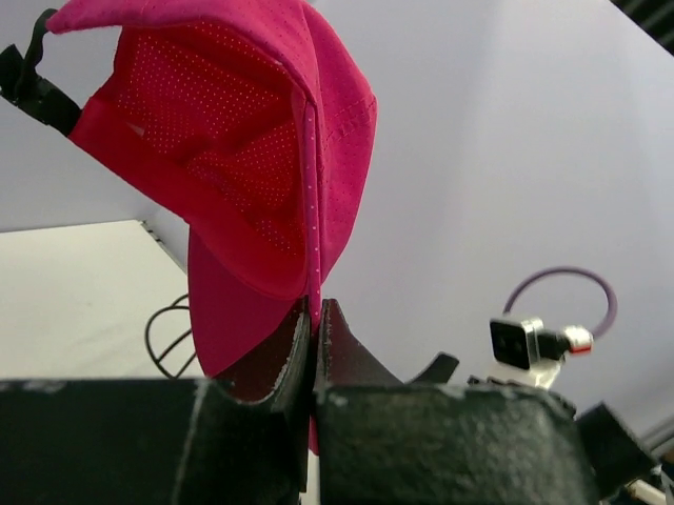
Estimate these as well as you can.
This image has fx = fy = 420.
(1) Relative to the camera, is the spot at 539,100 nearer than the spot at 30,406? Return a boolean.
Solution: False
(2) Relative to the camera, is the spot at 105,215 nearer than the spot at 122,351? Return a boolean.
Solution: False
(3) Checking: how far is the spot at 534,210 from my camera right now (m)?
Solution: 0.755 metres
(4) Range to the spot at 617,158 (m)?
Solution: 0.699 metres
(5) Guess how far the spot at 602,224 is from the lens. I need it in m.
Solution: 0.726 metres
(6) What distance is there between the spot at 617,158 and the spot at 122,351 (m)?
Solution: 0.886 metres
